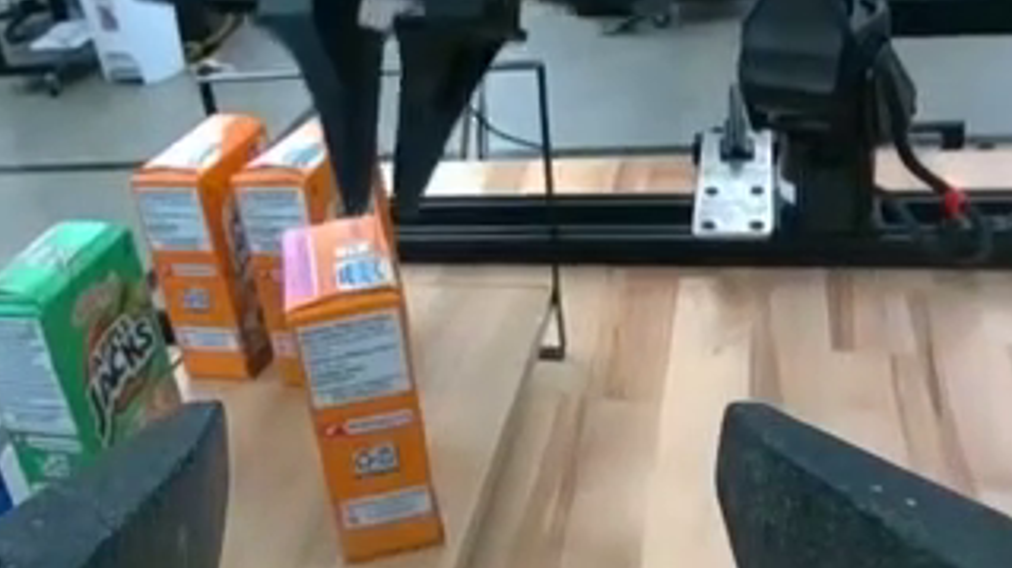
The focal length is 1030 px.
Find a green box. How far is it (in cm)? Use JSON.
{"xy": [61, 318], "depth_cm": 41.6}
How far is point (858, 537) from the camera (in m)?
0.080
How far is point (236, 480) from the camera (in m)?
0.485
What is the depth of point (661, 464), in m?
0.515
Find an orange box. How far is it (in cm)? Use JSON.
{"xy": [195, 236], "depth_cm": 51.7}
